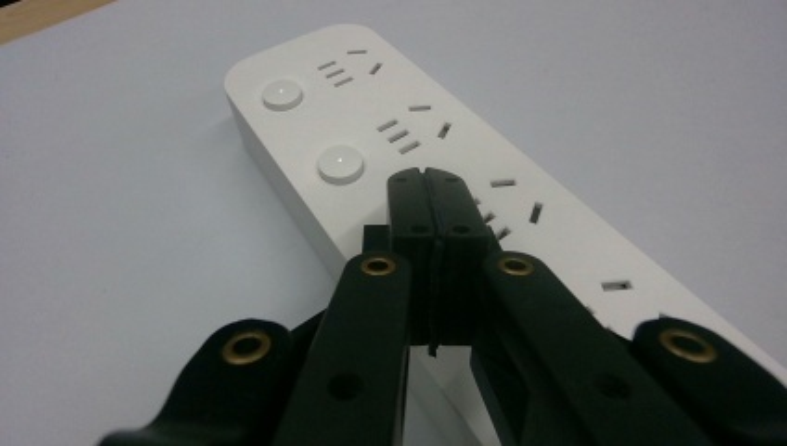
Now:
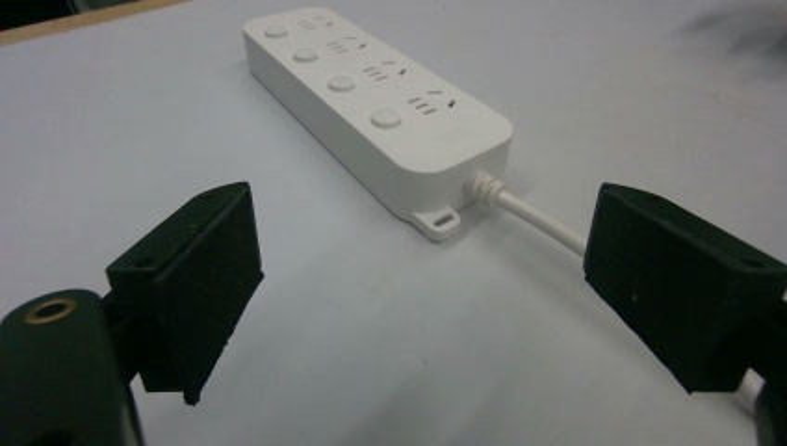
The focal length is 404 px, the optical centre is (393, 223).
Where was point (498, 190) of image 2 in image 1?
out of view
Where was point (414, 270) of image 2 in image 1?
out of view
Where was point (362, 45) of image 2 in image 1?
[443, 128]
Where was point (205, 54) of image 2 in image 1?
[173, 101]
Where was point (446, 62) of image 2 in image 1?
[561, 107]
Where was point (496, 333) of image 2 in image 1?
out of view
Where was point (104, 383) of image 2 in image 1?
on the gripper
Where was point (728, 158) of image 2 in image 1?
out of view
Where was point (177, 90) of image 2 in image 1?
[127, 189]
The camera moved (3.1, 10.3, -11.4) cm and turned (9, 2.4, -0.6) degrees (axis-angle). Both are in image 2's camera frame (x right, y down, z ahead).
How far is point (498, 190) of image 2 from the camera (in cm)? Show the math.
In image 1: out of view, so can't triangulate
Depth by eye ≈ 17.8 cm
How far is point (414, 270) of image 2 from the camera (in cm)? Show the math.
In image 1: out of view, so can't triangulate
Depth by eye ≈ 17.6 cm
